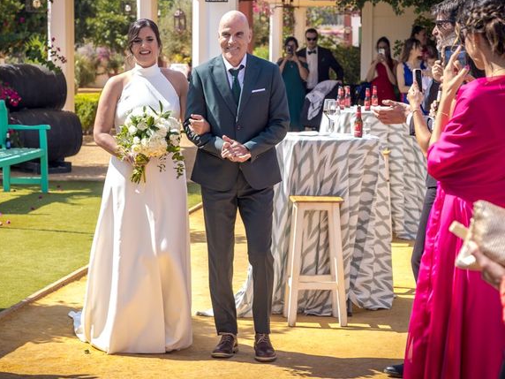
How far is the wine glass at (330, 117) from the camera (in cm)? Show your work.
Opposite edges: (332, 98), (327, 132)
True size ≈ 28.2 cm
Size in the image = √((332 - 327)² + (132 - 98)²) = 34 px
Focal length ≈ 1040 px
Depth = focal length · true size / size in the image = 1040 · 28.2 / 34 = 862.6 cm
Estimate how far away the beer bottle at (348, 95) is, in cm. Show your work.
Opposite edges: (347, 85), (347, 107)
True size ≈ 20.9 cm
Size in the image = 107 - 85 = 22 px
Depth = focal length · true size / size in the image = 1040 · 20.9 / 22 = 988.0 cm
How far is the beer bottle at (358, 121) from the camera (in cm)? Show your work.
Opposite edges: (358, 105), (358, 137)
True size ≈ 23.3 cm
Size in the image = 137 - 105 = 32 px
Depth = focal length · true size / size in the image = 1040 · 23.3 / 32 = 757.2 cm
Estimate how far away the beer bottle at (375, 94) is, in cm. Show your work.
Opposite edges: (373, 85), (375, 106)
True size ≈ 19.2 cm
Size in the image = √((375 - 373)² + (106 - 85)²) = 21 px
Depth = focal length · true size / size in the image = 1040 · 19.2 / 21 = 950.9 cm
